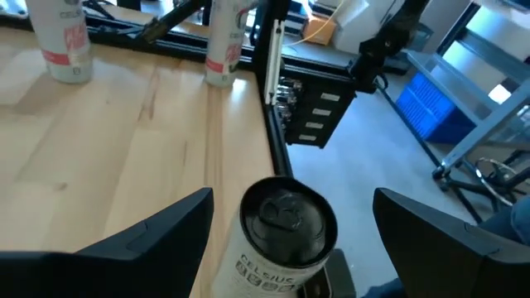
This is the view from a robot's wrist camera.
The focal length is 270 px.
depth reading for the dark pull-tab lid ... 0.140m
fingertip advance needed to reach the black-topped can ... 0.012m
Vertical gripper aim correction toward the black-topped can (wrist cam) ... down
